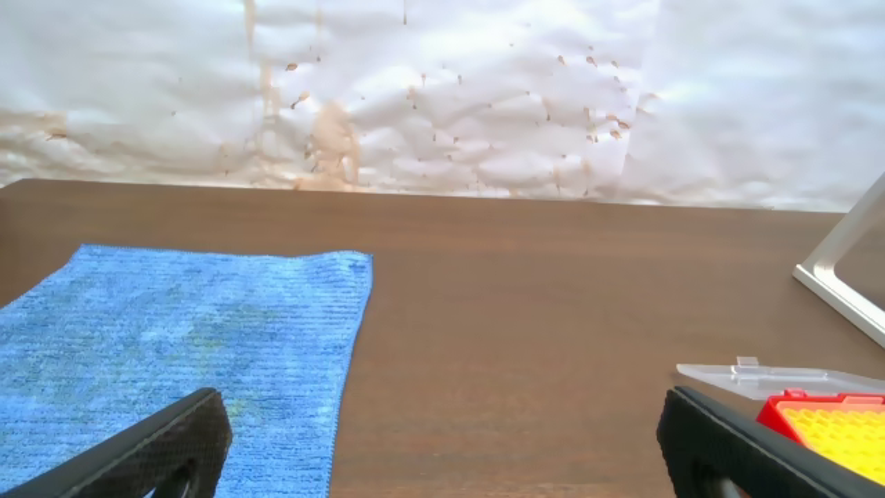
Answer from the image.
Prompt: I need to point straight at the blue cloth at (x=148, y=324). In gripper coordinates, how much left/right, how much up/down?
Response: 244 mm left; 139 mm down.

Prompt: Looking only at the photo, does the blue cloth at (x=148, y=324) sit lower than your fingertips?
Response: No.

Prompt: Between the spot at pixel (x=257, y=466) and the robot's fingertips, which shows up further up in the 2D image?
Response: The robot's fingertips.

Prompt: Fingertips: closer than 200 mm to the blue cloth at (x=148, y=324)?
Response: No.

